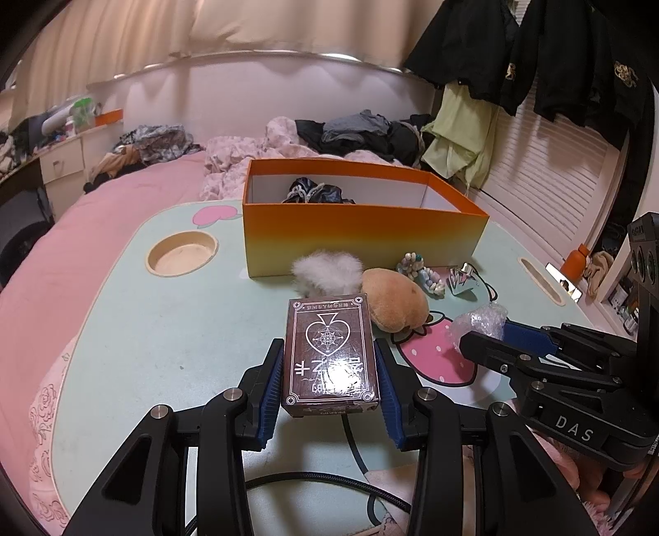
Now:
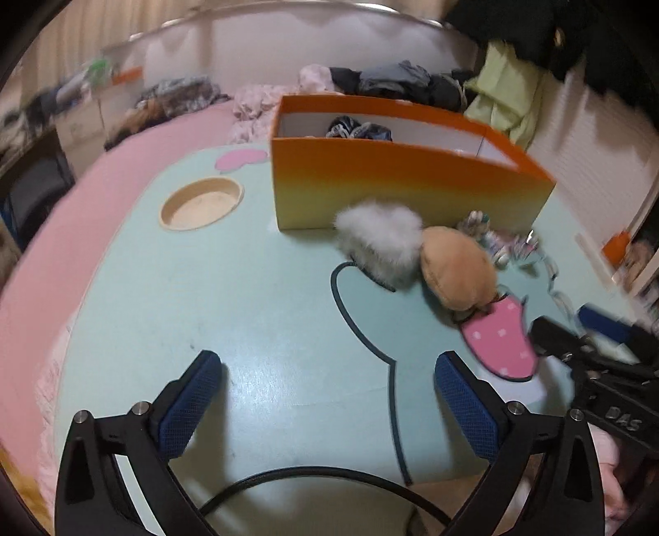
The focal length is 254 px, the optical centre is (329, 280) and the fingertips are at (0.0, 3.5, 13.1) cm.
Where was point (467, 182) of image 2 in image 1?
[401, 230]
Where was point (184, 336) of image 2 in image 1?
[174, 361]
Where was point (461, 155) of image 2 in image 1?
[400, 208]
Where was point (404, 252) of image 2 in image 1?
[345, 290]
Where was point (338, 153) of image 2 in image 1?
[296, 215]
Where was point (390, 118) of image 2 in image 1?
[342, 176]
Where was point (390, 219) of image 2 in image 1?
[335, 265]
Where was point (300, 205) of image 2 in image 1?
[267, 257]
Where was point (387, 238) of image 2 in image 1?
[331, 280]
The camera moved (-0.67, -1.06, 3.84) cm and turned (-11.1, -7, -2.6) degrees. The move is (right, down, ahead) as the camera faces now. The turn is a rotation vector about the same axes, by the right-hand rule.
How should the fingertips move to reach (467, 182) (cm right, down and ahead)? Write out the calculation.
Match in image 1: (401, 230)
Lens distortion: too large to triangulate
Depth by eye: about 14.5 cm
Right of the camera: about 9.3 cm
Down from the camera: about -6.6 cm
Offset = (right, down, depth) - fingertips = (9.3, -6.6, 14.5) - (0.0, 3.5, 13.1) = (9.3, -10.1, 1.4) cm
Would the fingertips close on that exact spot? no
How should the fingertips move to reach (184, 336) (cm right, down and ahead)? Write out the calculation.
Match in image 1: (174, 361)
Lens distortion: too large to triangulate
Depth by eye: about 11.7 cm
Right of the camera: about -7.7 cm
Down from the camera: about 3.0 cm
Offset = (right, down, depth) - fingertips = (-7.7, 3.0, 11.7) - (0.0, 3.5, 13.1) = (-7.7, -0.5, -1.4) cm
Would the fingertips close on that exact spot? no
